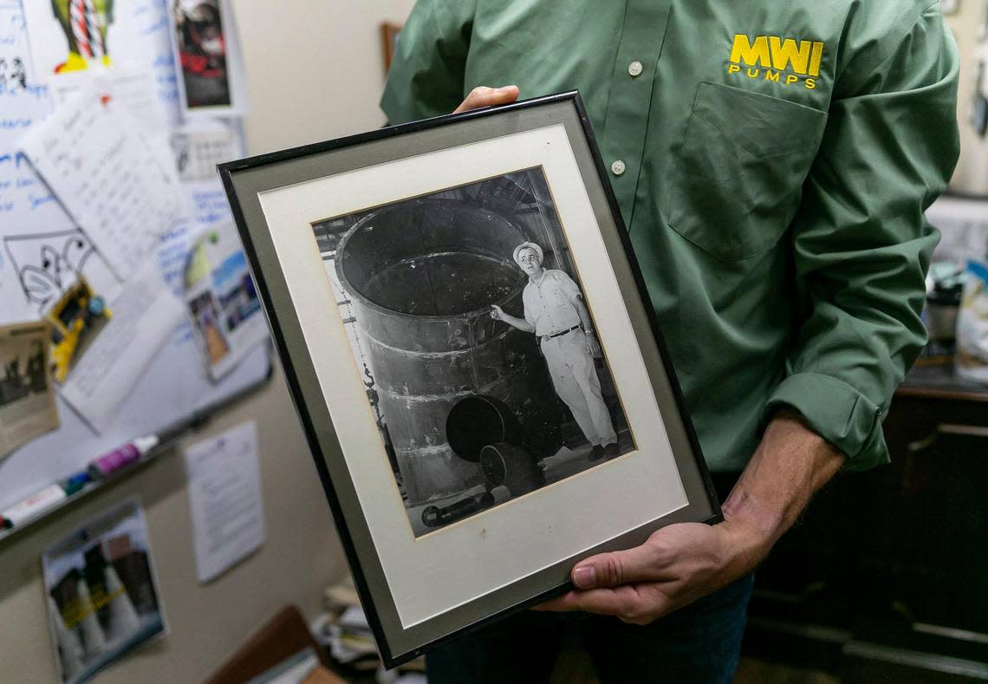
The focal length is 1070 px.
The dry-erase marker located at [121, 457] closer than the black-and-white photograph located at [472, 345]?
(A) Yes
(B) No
(B) No
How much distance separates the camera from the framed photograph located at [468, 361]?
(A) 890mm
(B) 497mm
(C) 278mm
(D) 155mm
(A) 890mm
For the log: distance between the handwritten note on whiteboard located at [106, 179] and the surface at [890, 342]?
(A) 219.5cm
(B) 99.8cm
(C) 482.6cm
(B) 99.8cm
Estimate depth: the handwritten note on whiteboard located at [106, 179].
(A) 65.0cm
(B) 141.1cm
(B) 141.1cm
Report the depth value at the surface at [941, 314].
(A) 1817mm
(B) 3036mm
(A) 1817mm
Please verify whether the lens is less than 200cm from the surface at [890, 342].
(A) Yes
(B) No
(A) Yes
